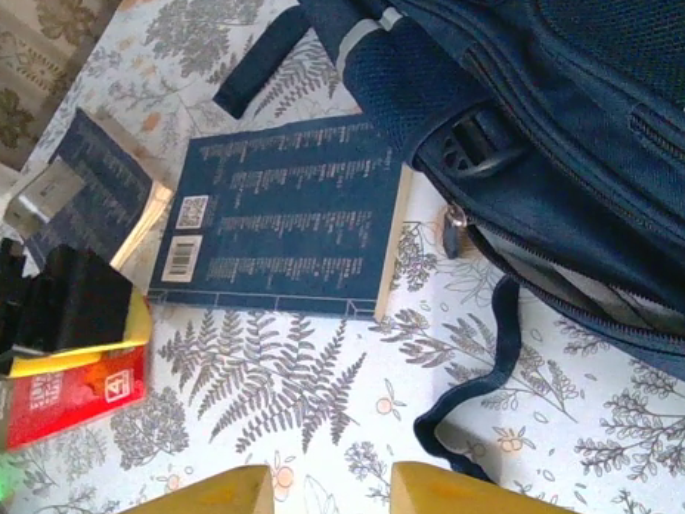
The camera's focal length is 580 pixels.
Work out whether the spot at (x=290, y=393) or the spot at (x=183, y=141) is the more distant one. Tell me briefly.
The spot at (x=183, y=141), it's more distant.

What's the camera's distance to the spot at (x=588, y=250)? Tell me briefly.
It's roughly 8.7 in from the lens.

I need to know which of the spot at (x=149, y=344) and the spot at (x=197, y=497) is farther from the camera. Tell me briefly.
The spot at (x=149, y=344) is deeper.

The spot at (x=510, y=237) and the spot at (x=183, y=222): which of them is farther from the lens? Tell me briefly.
My answer is the spot at (x=183, y=222).

Not the pixel distance, the real one: how far is the spot at (x=183, y=222) from the spot at (x=197, y=497)? Tell me briefly.
Close to 14.2 in.

